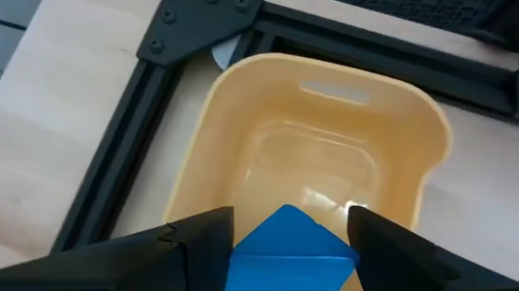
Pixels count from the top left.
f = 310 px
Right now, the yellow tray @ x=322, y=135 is 9.2 cm from the gripper tips.
